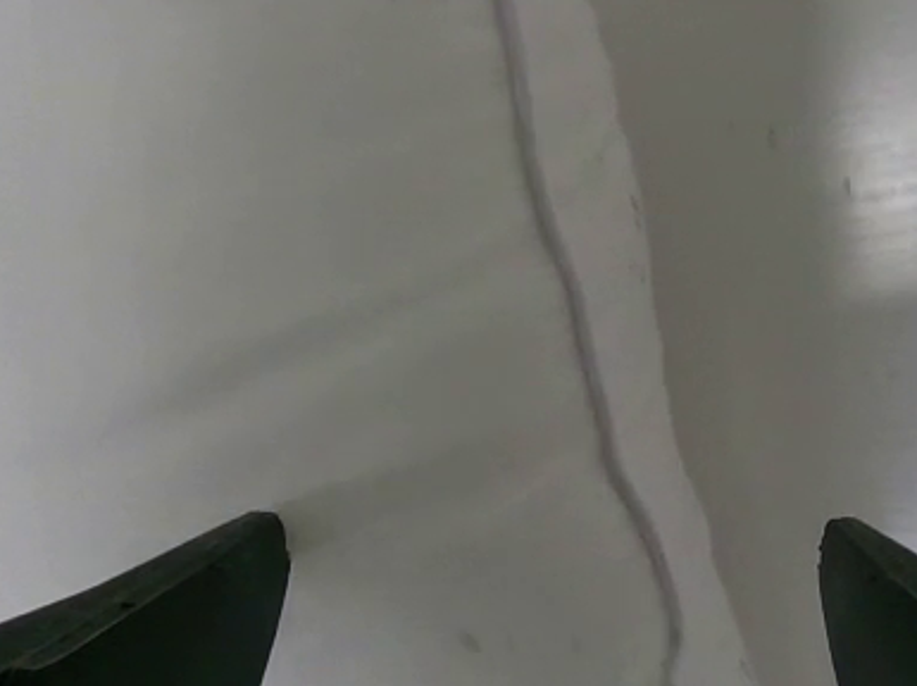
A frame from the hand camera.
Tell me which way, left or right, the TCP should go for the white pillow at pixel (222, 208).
I'm going with left.
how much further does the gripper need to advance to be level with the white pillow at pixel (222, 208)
43 mm in the pointing direction.
